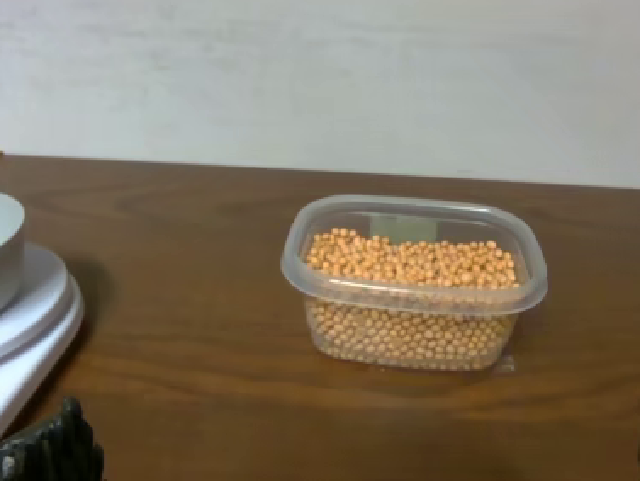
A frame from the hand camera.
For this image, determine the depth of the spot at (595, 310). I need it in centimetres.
Roughly 40.0 centimetres.
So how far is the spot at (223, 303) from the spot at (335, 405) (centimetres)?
Roughly 12.7 centimetres.
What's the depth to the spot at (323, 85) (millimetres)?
Roughly 578 millimetres.
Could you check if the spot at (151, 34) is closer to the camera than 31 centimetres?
No.
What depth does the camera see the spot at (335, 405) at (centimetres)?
Roughly 32.1 centimetres.
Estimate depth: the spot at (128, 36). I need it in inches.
Roughly 22.6 inches.
